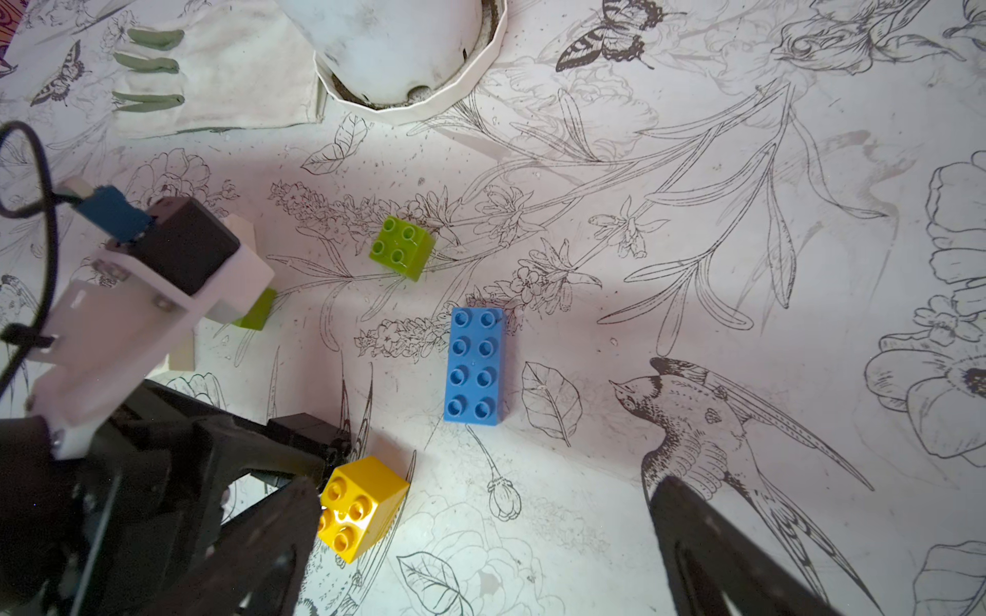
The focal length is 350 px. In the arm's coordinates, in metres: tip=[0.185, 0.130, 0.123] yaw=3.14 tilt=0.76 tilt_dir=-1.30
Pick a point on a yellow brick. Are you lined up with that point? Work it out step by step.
Yellow brick: pixel (364, 493)
Where the gripper would land if lowered straight down: (535, 446)
Gap right in the image ≈ -0.086 m
Gap up in the image ≈ -0.020 m
Image right, in the arm's axes = (cos(yaw), sin(yaw)) = (cos(3.14), sin(3.14)) = (-1.000, 0.002)
Image up, in the arm's axes = (-sin(yaw), cos(yaw)) = (-0.002, -1.000)
Move = gap right * image right + gap up * image up = -0.086 * (-1.000, 0.002) + (-0.020) * (-0.002, -1.000) = (0.086, 0.020) m
Target = tip + move = (0.185, 0.130) + (0.086, 0.020) = (0.271, 0.150) m
Distance to move = sqrt(0.086^2 + 0.020^2) = 0.088 m
Lined up (within 0.02 m)? 0.088 >= 0.02, so no
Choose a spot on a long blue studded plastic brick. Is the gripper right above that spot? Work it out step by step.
Long blue studded plastic brick: pixel (474, 370)
Where the gripper would land if lowered straight down: (535, 446)
Gap right in the image ≈ -0.032 m
Gap up in the image ≈ 0.040 m
Image right, in the arm's axes = (cos(yaw), sin(yaw)) = (cos(3.14), sin(3.14)) = (-1.000, 0.002)
Image up, in the arm's axes = (-sin(yaw), cos(yaw)) = (-0.002, -1.000)
Move = gap right * image right + gap up * image up = -0.032 * (-1.000, 0.002) + 0.040 * (-0.002, -1.000) = (0.032, -0.040) m
Target = tip + move = (0.185, 0.130) + (0.032, -0.040) = (0.217, 0.090) m
Distance to move = sqrt(0.032^2 + (-0.040)^2) = 0.051 m
Lined up (within 0.02 m)? 0.051 >= 0.02, so no
